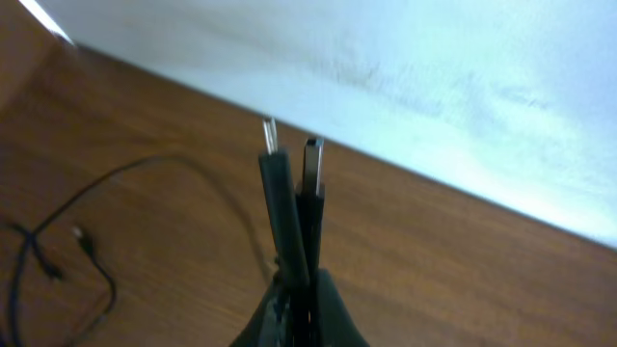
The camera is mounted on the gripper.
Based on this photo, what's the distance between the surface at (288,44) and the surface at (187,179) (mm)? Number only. 199
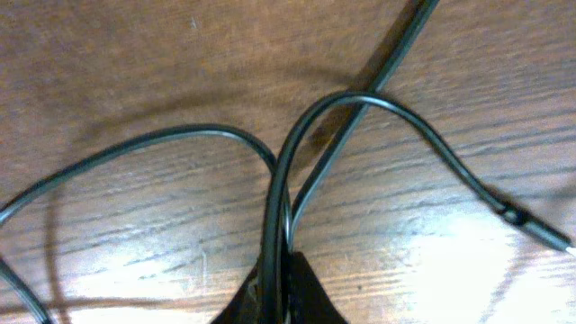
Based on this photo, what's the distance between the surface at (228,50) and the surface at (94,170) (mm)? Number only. 61
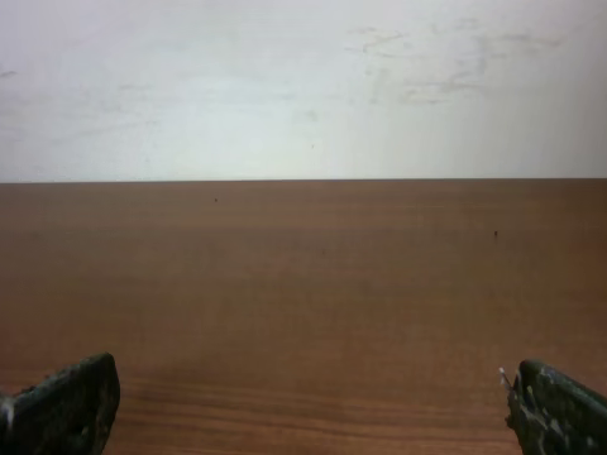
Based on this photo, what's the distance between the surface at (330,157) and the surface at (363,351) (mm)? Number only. 363
